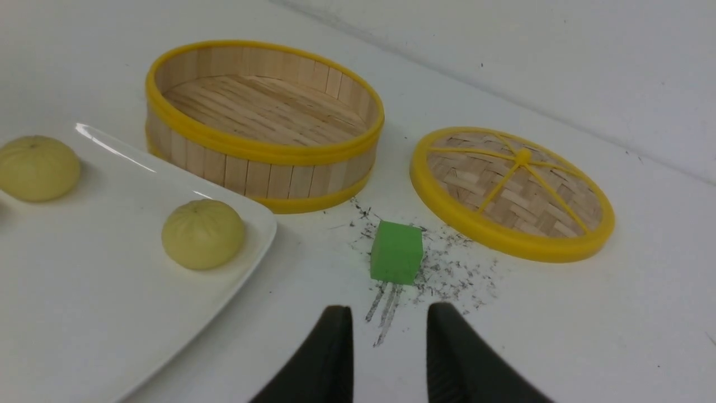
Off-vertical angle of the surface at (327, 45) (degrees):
90
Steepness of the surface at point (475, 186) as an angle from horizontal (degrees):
14
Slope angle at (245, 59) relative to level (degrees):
82
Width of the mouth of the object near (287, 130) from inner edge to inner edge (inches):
8.4
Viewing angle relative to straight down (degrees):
54
